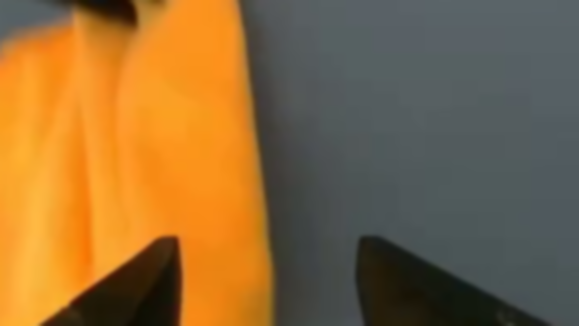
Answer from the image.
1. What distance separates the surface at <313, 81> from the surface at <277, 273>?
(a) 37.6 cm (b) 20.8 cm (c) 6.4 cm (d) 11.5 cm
c
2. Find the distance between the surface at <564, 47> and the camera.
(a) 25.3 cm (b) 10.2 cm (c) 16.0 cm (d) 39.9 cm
c
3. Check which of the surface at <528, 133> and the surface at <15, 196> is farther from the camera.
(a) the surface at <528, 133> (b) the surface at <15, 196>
b
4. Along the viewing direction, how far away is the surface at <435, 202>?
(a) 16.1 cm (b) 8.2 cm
a
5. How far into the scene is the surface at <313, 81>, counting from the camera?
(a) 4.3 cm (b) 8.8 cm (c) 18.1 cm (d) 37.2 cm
c
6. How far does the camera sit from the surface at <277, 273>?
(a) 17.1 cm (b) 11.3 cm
a
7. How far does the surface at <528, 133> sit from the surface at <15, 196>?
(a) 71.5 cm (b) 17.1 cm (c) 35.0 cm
b
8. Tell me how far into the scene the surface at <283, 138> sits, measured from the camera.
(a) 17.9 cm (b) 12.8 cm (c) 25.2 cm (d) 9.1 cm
a
